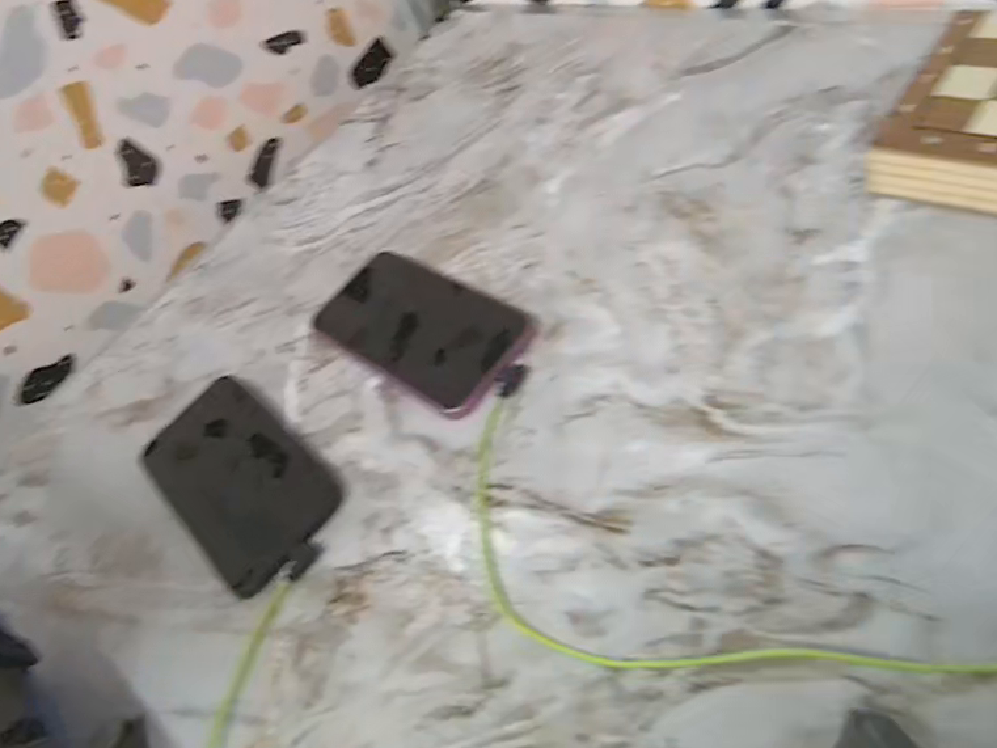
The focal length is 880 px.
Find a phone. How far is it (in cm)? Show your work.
Pixel: (438, 336)
Edge pixels: (392, 378), (453, 280)
Apparent size = sqrt((453 - 392)^2 + (378 - 280)^2) = 115 px
Actual size: about 6.6 cm
Distance = focal length * actual size / apparent size = 880 * 6.6 / 115 = 50.5 cm
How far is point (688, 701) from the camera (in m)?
0.321
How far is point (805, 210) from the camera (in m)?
0.477
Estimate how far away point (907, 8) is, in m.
0.602
